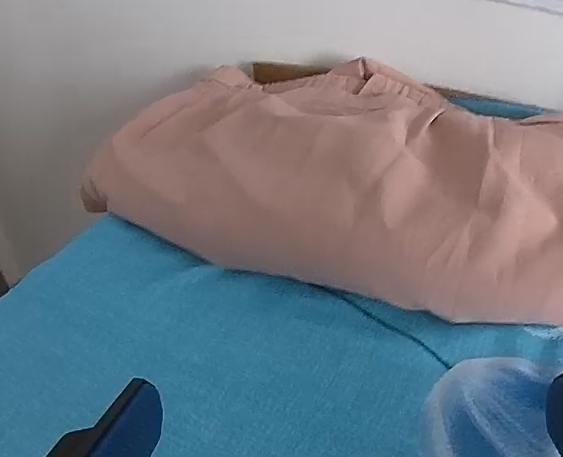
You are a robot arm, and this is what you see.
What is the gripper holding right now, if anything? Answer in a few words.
Nothing, it looks empty
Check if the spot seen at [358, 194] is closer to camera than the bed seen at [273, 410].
No.
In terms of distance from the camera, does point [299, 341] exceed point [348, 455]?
Yes.
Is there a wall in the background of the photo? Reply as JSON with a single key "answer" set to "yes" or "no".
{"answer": "yes"}
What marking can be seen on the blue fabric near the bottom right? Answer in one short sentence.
It has a pale blue and white shape, like a petal, with a dark curved line leading to it.
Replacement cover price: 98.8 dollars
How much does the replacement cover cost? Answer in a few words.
98.8 dollars
